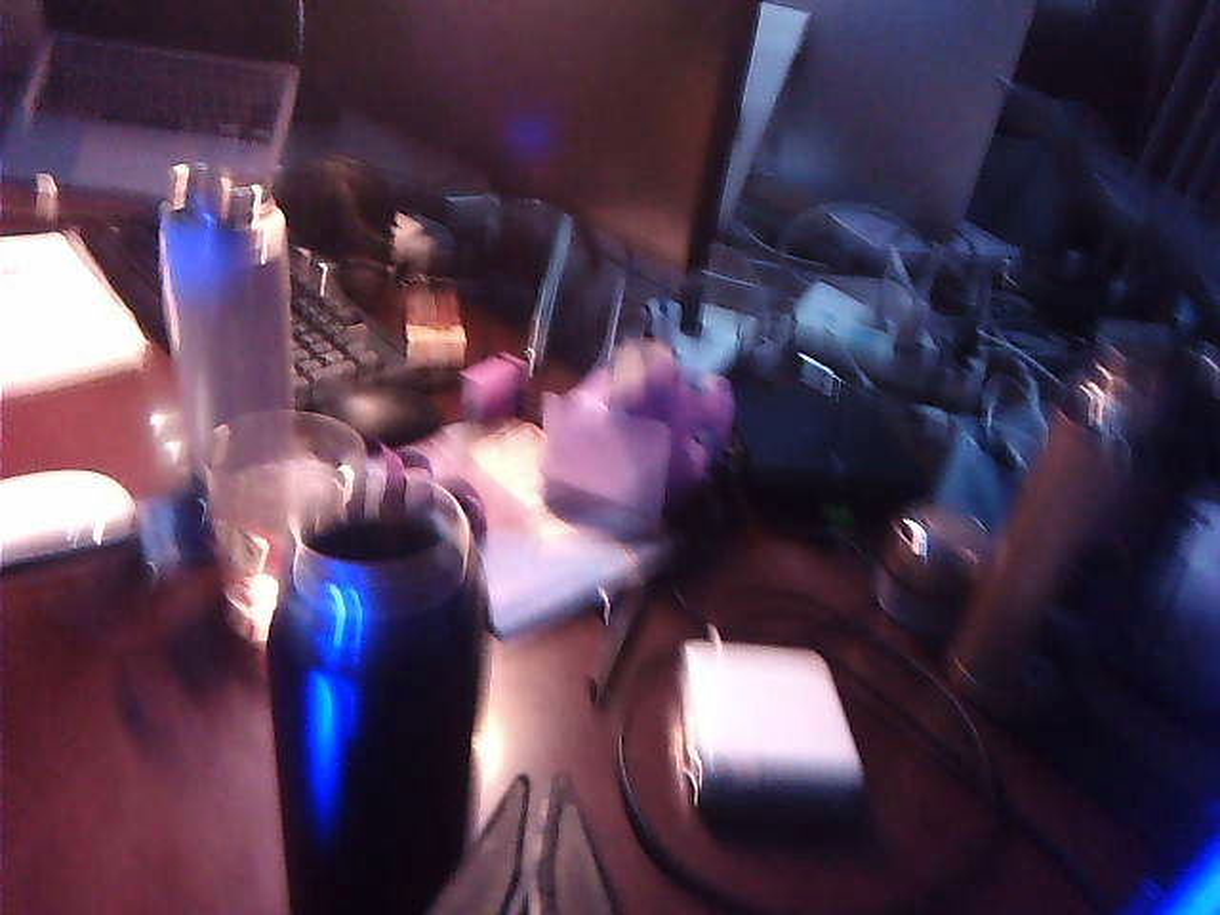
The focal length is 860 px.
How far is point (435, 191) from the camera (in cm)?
97.1
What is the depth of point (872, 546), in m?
0.62
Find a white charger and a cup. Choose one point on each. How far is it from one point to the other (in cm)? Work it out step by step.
White charger: pixel (772, 752), depth ≈ 41.1 cm
Cup: pixel (281, 467), depth ≈ 45.9 cm
Difference across the image ≈ 28.4 cm
Depth difference = 45.9 - 41.1 = 4.8 cm
Total distance = √(difference across the image² + depth difference²) = √(28.4² + 4.8²) = 28.8 cm
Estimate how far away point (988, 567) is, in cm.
49.1
